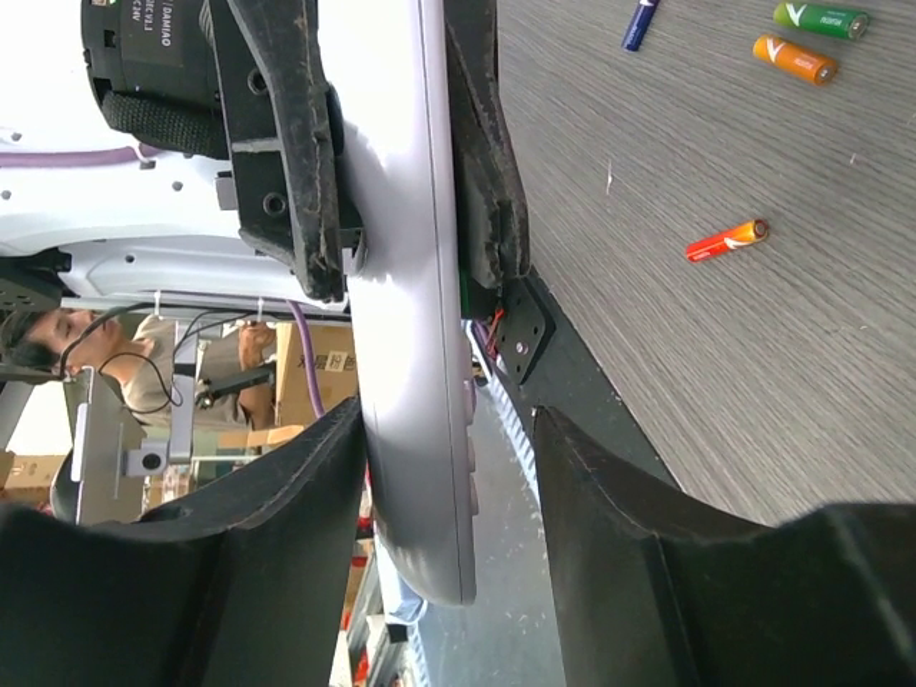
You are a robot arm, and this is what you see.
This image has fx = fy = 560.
The sideways correction needed to align the end effector with the blue battery @ (634,29) is 11.0cm right.
I need to move sideways to line up with the red battery @ (752,232), and the move is 13.7cm right.
In this image, the green battery @ (827,25) sits on the gripper's right.
